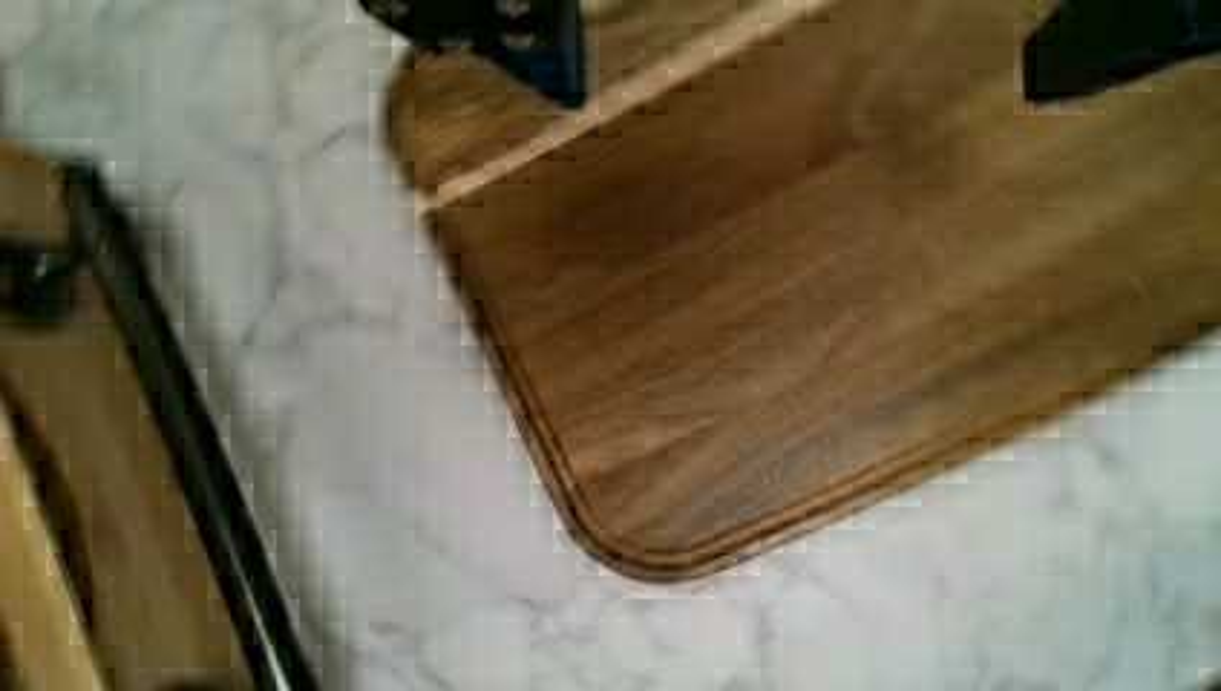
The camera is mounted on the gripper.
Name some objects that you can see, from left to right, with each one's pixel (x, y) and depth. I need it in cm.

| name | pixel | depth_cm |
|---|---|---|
| wooden drawer | [145, 557] | 38.9 |
| wooden cutting board | [453, 122] | 46.2 |
| wooden cutting board | [839, 263] | 42.9 |

